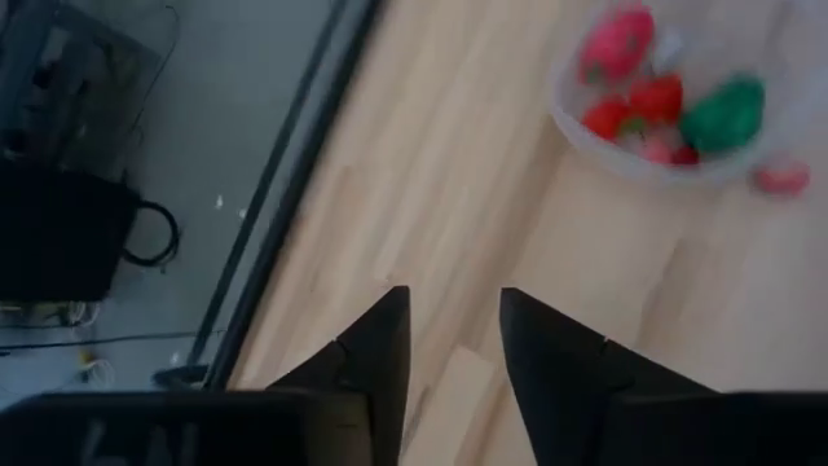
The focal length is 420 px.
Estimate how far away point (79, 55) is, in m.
2.299
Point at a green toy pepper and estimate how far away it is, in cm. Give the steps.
Position in the image: (719, 124)
Edge pixels: (711, 94), (747, 142)
Span in pixels = sqrt((747 - 711)^2 + (142 - 94)^2) = 60 px
Actual span ≈ 4.2 cm
Depth = focal length * actual span / span in pixels = 420 * 4.2 / 60 = 29.4 cm
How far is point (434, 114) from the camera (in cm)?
45.4
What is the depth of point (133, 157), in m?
2.279
